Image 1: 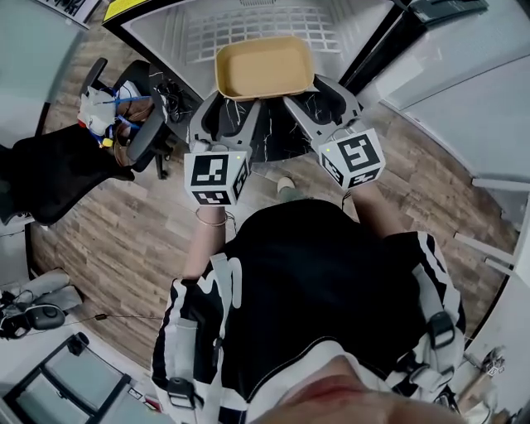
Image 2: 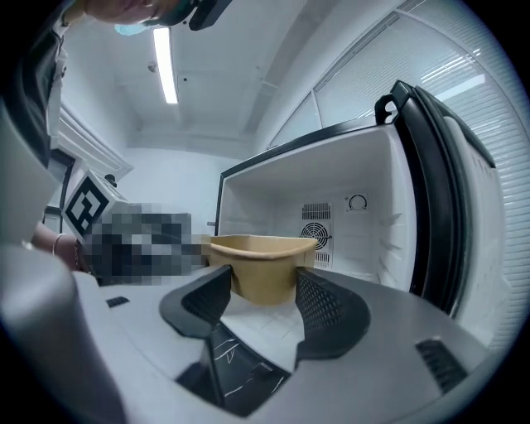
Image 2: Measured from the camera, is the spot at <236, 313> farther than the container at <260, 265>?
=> yes
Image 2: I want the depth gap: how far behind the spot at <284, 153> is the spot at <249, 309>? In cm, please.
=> 12.8
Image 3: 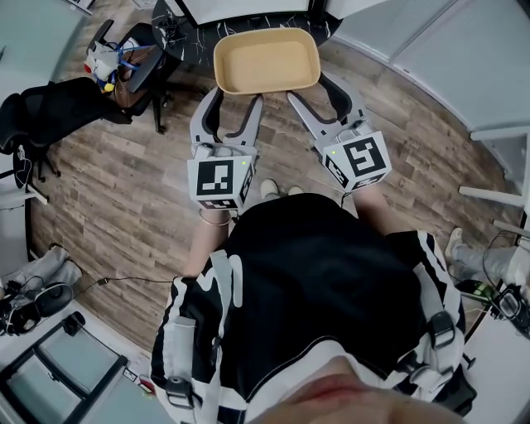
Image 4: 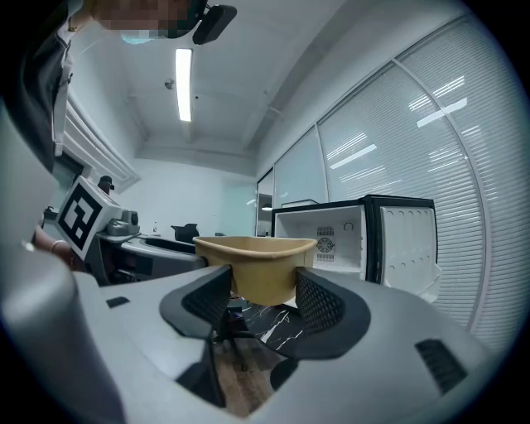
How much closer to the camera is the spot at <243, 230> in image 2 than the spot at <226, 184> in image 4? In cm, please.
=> 247.2
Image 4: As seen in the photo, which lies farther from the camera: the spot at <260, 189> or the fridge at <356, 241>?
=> spot at <260, 189>
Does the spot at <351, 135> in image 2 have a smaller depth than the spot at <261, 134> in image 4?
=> yes
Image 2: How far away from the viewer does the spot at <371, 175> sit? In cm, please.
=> 20.3
